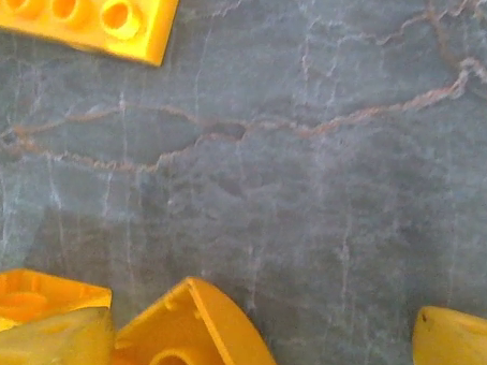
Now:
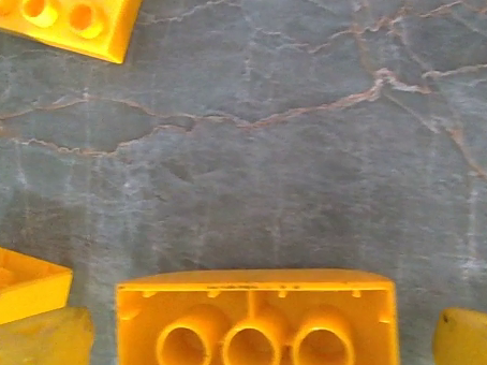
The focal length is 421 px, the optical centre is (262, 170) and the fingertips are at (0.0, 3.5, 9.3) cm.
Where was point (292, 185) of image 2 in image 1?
[362, 199]
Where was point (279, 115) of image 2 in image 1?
[344, 118]
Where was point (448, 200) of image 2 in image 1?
out of view
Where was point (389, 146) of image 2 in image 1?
[479, 150]
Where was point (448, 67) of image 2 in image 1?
out of view
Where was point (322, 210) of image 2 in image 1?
[399, 228]
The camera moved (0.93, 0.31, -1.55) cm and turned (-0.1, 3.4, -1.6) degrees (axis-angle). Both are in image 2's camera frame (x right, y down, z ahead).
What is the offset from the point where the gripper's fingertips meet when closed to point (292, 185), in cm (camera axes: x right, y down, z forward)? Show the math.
In image 1: (362, 199)
Lens distortion: small
Corrected for the turn = (362, 199) rotated by (0.1, -3.4, 1.6) degrees = (335, 200)
Disparity in x = 335 - 292 = 43 px
Pixels from centre = 335 - 262 = 73 px
Depth = (focal length * move right - pixels from centre * move ahead) / disparity = (421 * 0.93 - 73 * (-1.55)) / 43 = (391.53 - (-113.15)) / 43 = 504.68 / 43 = 11.7 cm
Right of the camera = (x - centre x) * depth / focal length = (292 - 262) * 11.7 / 421 = 0.8 cm
Down from the camera = (y - centre y) * depth / focal length = (185 - 170) * 11.7 / 421 = 0.4 cm
From the fingertips = (right, down, depth) - fingertips = (0.8, 0.4, 11.7) - (0.0, 3.5, 9.3) = (0.8, -3.1, 2.4) cm
Between the fingers? no
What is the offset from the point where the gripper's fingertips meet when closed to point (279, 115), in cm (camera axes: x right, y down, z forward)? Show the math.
In image 1: (344, 118)
Lens distortion: small
Corrected for the turn = (344, 118) rotated by (0.1, -3.4, 1.6) degrees = (320, 120)
Disparity in x = 320 - 279 = 41 px
Pixels from centre = 320 - 262 = 58 px
Depth = (focal length * move right - pixels from centre * move ahead) / disparity = (421 * 0.93 - 58 * (-1.55)) / 41 = (391.53 - (-89.9)) / 41 = 481.43 / 41 = 11.7 cm
Right of the camera = (x - centre x) * depth / focal length = (279 - 262) * 11.7 / 421 = 0.5 cm
Down from the camera = (y - centre y) * depth / focal length = (115 - 170) * 11.7 / 421 = -1.5 cm
From the fingertips = (right, down, depth) - fingertips = (0.5, -1.5, 11.7) - (0.0, 3.5, 9.3) = (0.5, -5.0, 2.4) cm
Between the fingers? no
